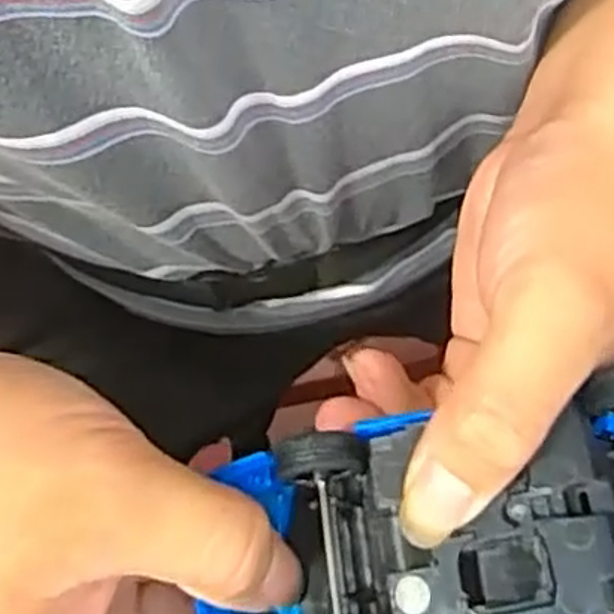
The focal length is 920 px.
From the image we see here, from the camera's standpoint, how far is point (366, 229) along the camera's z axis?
342 millimetres

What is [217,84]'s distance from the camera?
0.803ft

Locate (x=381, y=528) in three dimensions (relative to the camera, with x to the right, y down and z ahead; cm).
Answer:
(1.9, 5.2, 22.9)

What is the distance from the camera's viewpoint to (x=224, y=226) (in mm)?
313

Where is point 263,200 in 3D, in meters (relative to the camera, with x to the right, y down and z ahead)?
(-0.014, -0.036, 0.304)

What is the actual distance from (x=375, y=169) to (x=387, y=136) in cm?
1.7

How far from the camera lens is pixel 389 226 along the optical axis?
346 millimetres

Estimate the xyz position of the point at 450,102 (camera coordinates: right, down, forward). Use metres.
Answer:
(0.048, -0.068, 0.295)

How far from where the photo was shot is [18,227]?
35.1cm

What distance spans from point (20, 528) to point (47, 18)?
0.370ft

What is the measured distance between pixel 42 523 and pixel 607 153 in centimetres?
14.9

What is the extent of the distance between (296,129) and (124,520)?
0.127 m

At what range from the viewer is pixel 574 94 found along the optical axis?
242 millimetres

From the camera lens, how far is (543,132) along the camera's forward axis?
235 millimetres

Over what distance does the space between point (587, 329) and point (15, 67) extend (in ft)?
0.489

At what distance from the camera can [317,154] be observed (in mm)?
289

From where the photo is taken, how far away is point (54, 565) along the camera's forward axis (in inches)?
7.75
